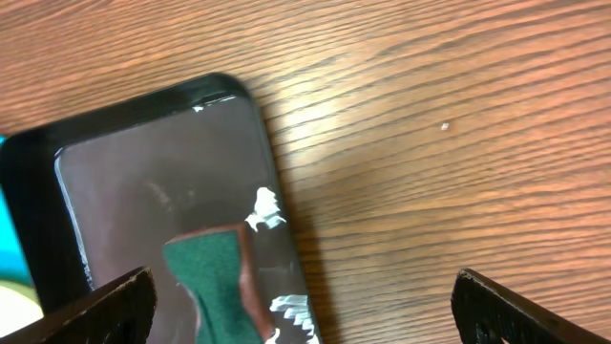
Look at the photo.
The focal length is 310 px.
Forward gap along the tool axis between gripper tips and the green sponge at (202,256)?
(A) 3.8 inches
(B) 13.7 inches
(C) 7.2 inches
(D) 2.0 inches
(A) 3.8 inches
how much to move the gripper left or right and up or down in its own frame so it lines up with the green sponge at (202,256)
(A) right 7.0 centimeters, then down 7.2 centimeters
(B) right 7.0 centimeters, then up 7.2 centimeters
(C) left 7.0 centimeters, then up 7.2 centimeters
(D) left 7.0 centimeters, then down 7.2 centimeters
(D) left 7.0 centimeters, then down 7.2 centimeters
